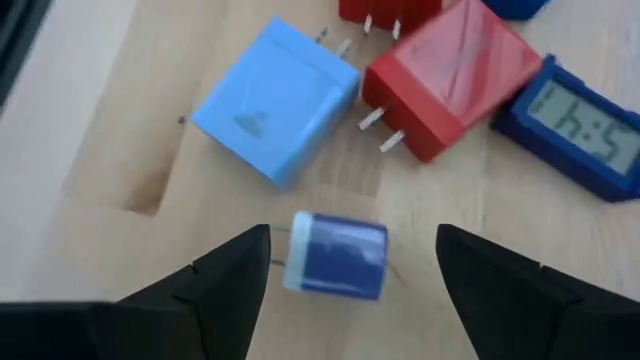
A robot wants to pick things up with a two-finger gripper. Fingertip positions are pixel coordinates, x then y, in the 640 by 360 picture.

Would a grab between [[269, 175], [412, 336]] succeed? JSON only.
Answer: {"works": false, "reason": "blocked"}

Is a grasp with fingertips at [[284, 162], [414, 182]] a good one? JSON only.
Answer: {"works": false, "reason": "misses"}

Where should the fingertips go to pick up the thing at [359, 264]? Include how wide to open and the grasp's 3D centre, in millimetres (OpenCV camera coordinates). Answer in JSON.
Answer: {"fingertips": [[268, 241], [404, 265]], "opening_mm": 56, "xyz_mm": [6, 30, 133]}

